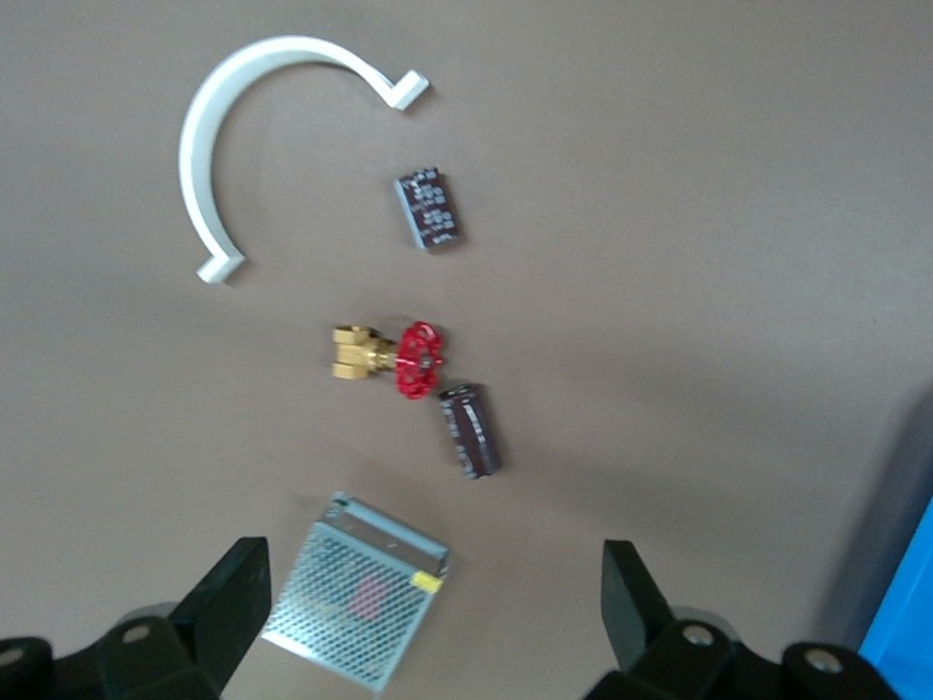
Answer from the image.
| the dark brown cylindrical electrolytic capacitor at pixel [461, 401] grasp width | 2.8 centimeters |
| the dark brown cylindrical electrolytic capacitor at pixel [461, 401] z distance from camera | 38.7 centimeters |
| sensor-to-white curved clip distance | 35.8 centimeters |
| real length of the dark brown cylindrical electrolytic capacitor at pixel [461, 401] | 6.4 centimeters |
